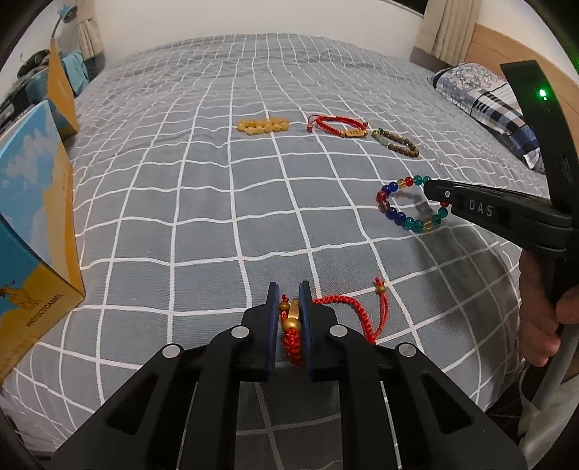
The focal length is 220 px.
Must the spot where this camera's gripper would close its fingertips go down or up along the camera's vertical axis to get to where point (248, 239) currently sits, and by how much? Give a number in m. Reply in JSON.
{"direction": "up", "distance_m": 0.034}

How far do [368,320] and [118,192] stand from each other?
8.95 inches

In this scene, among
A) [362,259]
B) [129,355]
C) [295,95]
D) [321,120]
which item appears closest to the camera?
[129,355]

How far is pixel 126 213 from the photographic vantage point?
147 mm

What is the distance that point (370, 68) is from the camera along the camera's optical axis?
26.06 inches

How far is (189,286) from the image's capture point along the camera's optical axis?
0.420 feet

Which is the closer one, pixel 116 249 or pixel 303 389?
pixel 303 389

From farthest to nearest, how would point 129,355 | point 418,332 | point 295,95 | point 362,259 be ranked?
1. point 295,95
2. point 362,259
3. point 418,332
4. point 129,355

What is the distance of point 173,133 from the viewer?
22.2 cm

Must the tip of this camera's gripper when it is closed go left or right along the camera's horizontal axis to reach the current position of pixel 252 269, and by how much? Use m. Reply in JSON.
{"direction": "left", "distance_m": 0.023}

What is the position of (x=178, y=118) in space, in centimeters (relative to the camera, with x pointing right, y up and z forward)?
(-15.1, 16.5, 24.9)

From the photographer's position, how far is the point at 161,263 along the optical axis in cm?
13.3

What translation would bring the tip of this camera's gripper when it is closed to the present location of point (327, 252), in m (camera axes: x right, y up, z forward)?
(0.028, 0.025, 0.022)

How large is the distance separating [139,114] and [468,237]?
490 mm

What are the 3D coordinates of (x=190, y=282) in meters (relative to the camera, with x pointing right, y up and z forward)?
(-0.062, -0.028, 0.130)

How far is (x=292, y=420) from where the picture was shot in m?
0.085

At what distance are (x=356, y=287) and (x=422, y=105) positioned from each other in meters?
0.616

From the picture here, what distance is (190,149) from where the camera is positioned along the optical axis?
0.671 feet

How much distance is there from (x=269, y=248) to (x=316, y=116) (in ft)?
0.703

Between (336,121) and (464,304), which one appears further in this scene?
(336,121)

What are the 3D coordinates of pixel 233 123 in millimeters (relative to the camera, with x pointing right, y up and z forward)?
(-68, 142, 245)

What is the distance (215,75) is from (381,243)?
1.958 feet

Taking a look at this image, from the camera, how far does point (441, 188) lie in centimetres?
15.0

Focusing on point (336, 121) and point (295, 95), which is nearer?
point (336, 121)

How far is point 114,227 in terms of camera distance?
5.42 inches

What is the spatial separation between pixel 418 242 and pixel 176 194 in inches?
8.12

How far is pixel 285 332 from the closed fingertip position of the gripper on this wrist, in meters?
0.031
